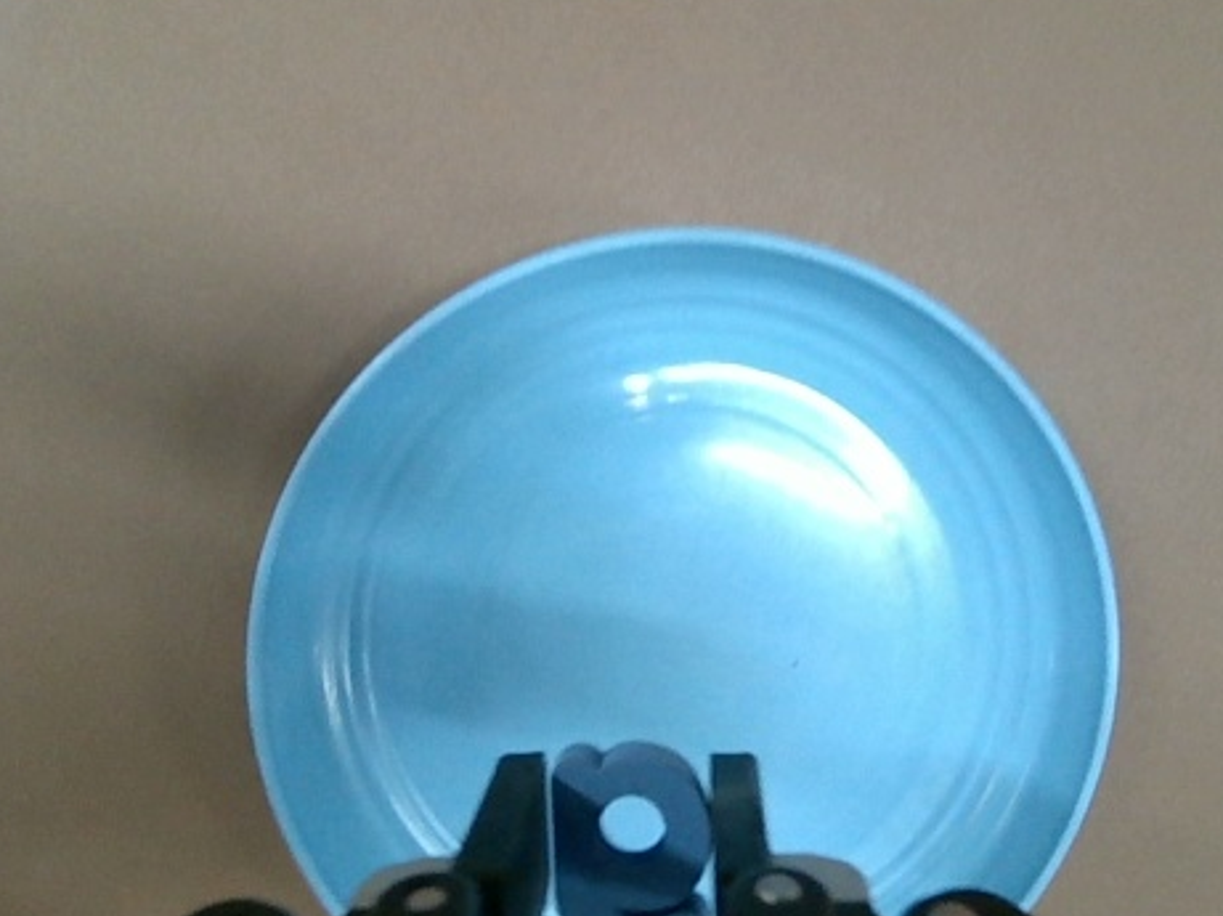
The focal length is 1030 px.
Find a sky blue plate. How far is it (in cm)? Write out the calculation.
Location: (699, 492)
Edge pixels: (261, 569), (1110, 573)
Span in pixels = √((1110 − 261)² + (573 − 569)²) = 849 px
Actual span ≈ 19.0 cm
Distance from the camera = focal length × actual span ÷ span in pixels = 1030 × 19.0 ÷ 849 = 23.1 cm
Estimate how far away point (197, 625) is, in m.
0.247
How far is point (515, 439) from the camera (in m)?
0.243
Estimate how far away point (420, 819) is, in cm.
24.5
